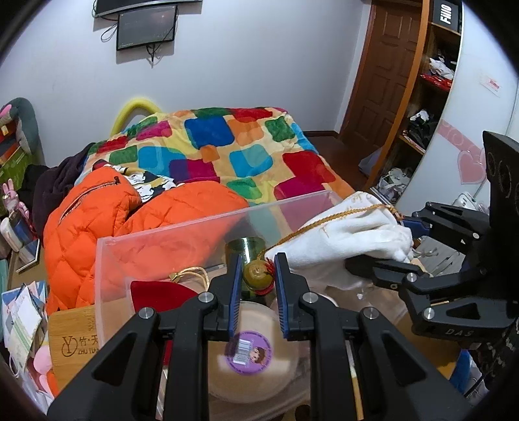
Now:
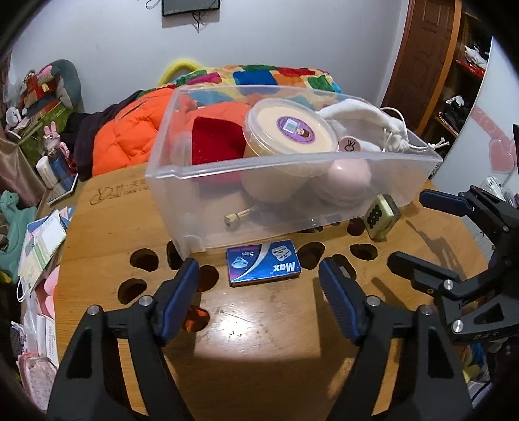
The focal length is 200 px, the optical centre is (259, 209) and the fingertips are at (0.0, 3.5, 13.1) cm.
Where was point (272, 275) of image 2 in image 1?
out of view
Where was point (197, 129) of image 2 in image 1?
[136, 295]
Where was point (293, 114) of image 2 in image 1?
[245, 320]
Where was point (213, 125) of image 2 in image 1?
[152, 289]
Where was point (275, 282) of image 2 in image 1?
out of view
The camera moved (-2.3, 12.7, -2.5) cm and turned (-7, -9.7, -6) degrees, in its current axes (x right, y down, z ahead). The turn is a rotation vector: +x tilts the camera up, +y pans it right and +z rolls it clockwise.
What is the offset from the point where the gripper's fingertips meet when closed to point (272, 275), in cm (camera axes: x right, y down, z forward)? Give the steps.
Same point in image 1: out of view, so can't triangulate
Depth by eye ~ 12.6 cm
Right of the camera ~ 0.8 cm
Down from the camera ~ 4.4 cm
Offset = (right, down, depth) - fingertips = (0.8, 4.4, 12.6) - (0.0, 3.5, 13.1) = (0.8, 0.9, -0.5) cm
If I closed now, would that point be between the fingertips? yes
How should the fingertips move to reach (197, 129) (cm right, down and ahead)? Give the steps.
Same point in image 1: (136, 295)
Lens distortion: too large to triangulate
Depth by eye ~ 18.2 cm
Right of the camera ~ -6.2 cm
Down from the camera ~ -8.0 cm
Offset = (right, down, depth) - fingertips = (-6.2, -8.0, 18.2) - (0.0, 3.5, 13.1) = (-6.2, -11.5, 5.1) cm
If I closed now, would that point be between the fingertips? no
